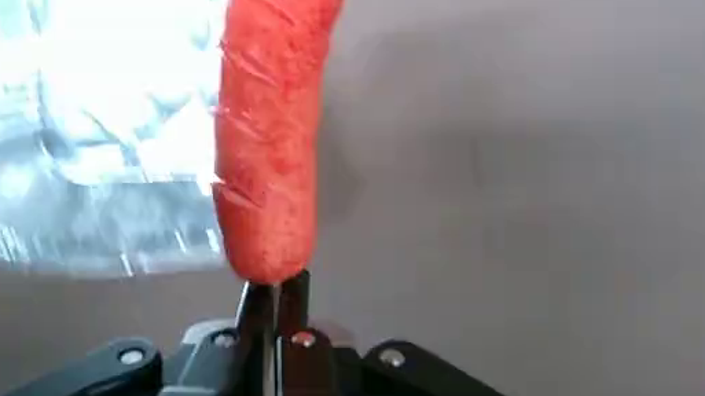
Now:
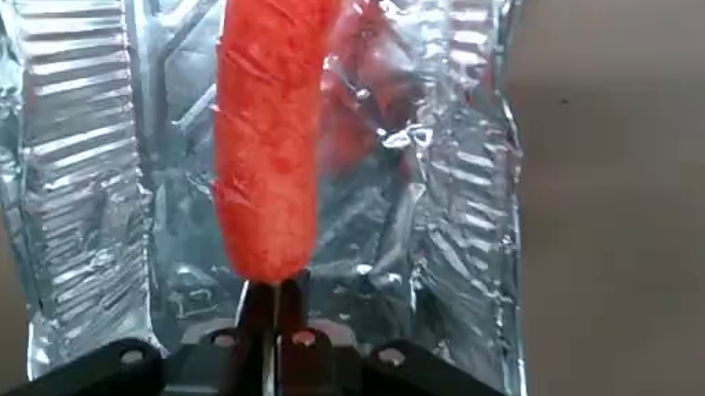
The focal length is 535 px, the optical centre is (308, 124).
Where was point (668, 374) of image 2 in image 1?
[416, 149]
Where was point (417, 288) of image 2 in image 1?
hidden
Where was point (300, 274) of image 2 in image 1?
on the gripper
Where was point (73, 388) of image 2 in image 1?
on the gripper
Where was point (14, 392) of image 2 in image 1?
on the gripper
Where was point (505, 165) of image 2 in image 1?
out of view
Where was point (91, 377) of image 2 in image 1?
on the gripper
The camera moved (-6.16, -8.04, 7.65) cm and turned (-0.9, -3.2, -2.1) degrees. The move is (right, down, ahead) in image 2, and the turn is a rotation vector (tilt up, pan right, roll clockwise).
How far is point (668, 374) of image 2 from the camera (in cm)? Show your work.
Match in image 1: (416, 149)
Lens distortion: small
Corrected for the turn = (416, 149) rotated by (0.9, 3.2, 2.1) degrees = (447, 145)
Shift in y = 145 - 374 = -229 px
Pixels from centre = 145 - 124 = 21 px
Depth = (focal length × move down - pixels from centre × move ahead) / shift = (535 × (-8.04) - 21 × 7.65) / (-229) = (-4301.4 - 160.65) / (-229) = -4462.05 / (-229) = 19.5 cm
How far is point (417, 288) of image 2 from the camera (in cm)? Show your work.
Match in image 1: hidden, so can't triangulate
Estimated depth ≈ 17.3 cm
